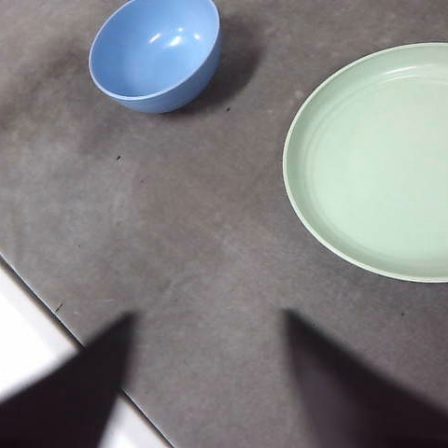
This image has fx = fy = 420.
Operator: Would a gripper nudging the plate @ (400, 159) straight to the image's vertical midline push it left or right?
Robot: Left
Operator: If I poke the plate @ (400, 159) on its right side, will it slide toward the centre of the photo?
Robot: Yes
